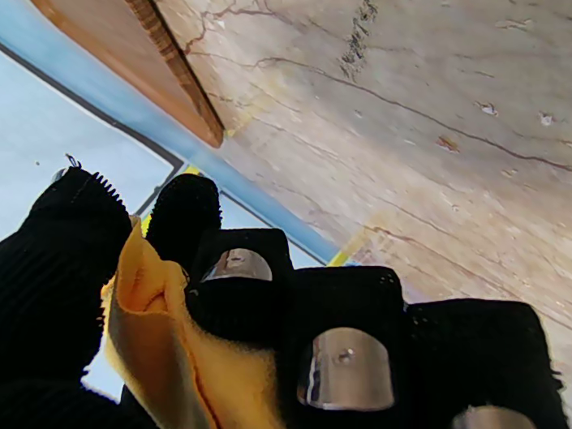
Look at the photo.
Q1. So is the folded orange cloth at pixel (158,348) further from the camera than 13 cm, would you say?
A1. No.

Q2. Looking at this photo, what's the depth of the spot at pixel (399,51), in cm? Round it. Reply in plain English.
A2. The scene depth at the spot at pixel (399,51) is 14 cm.

Q3. Depth estimate for the spot at pixel (22,73), please. Report lengths in cm. Round it. Reply in plain English.
A3. The estimated depth of the spot at pixel (22,73) from the camera is 69 cm.

Q4. What distance is there between the spot at pixel (399,51) and the folded orange cloth at pixel (158,348), in cm? Round it. Reply in plain English.
A4. The 3D distance between the spot at pixel (399,51) and the folded orange cloth at pixel (158,348) comes to 11 cm.

